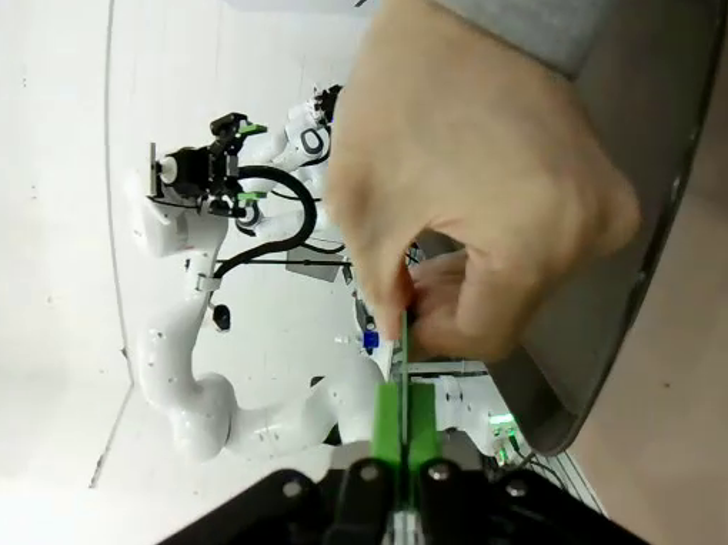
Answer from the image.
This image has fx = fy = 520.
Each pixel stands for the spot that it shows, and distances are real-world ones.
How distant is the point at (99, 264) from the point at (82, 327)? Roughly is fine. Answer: 0.5 m.
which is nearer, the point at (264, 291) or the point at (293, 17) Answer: The point at (293, 17).
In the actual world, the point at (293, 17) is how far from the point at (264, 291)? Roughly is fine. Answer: 1.8 m.
